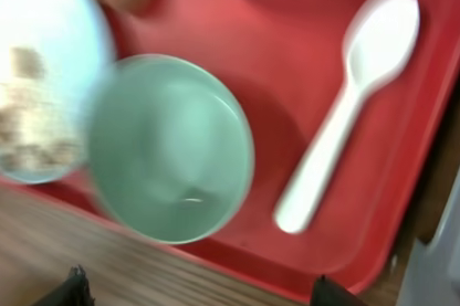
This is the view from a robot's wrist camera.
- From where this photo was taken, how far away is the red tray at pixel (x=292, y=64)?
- around 9.2 inches
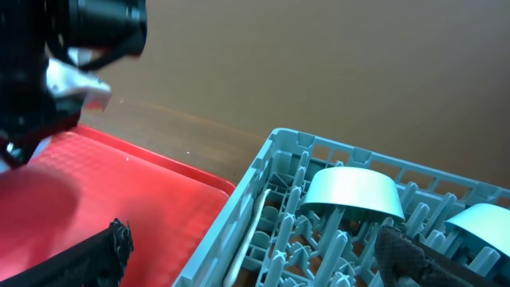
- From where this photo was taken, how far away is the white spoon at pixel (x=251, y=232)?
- around 11.7 inches
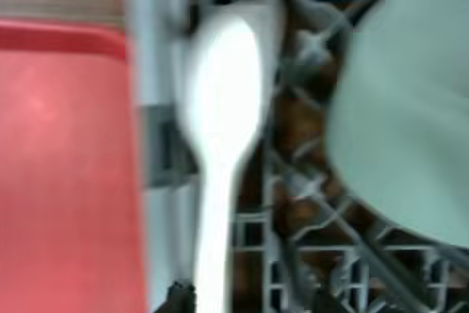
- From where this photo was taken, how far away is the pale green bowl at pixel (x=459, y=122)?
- around 4.4 inches
